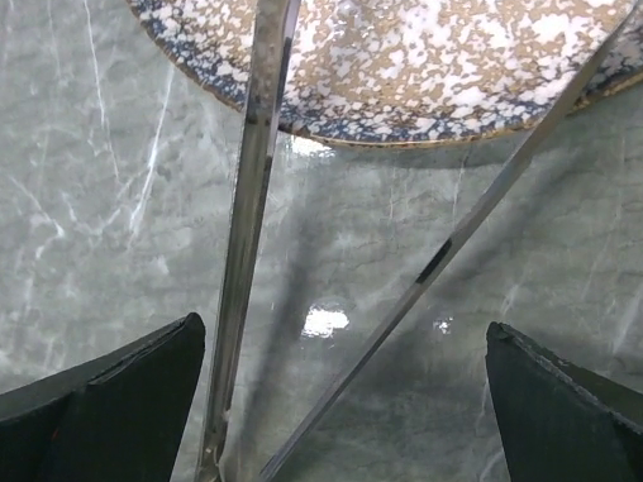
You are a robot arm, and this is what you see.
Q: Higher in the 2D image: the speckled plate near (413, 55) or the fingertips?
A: The speckled plate near (413, 55)
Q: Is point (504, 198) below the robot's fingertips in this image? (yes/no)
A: No
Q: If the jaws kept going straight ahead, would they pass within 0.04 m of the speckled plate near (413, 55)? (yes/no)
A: No
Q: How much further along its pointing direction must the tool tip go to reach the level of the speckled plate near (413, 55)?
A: ~0.079 m
